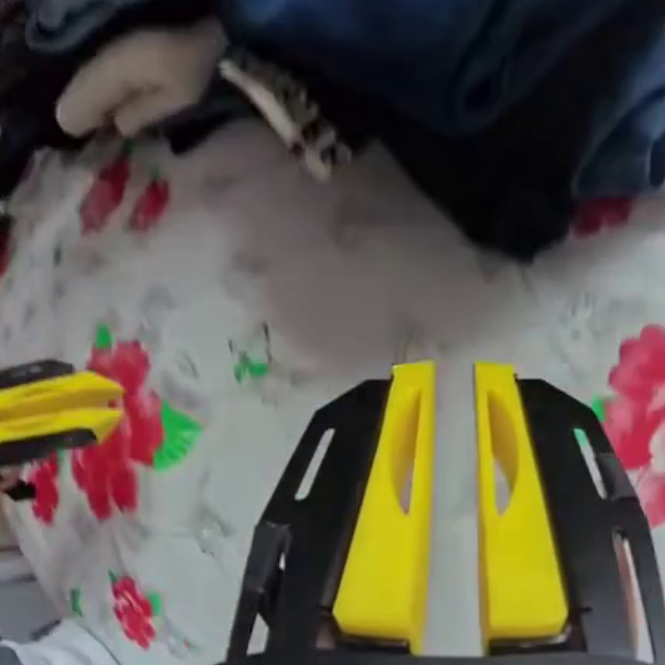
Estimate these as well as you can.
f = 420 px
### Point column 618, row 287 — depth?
Depth: 20.4 centimetres.

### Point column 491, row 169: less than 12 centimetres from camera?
no

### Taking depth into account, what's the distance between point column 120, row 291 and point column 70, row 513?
Estimated: 25.2 centimetres.

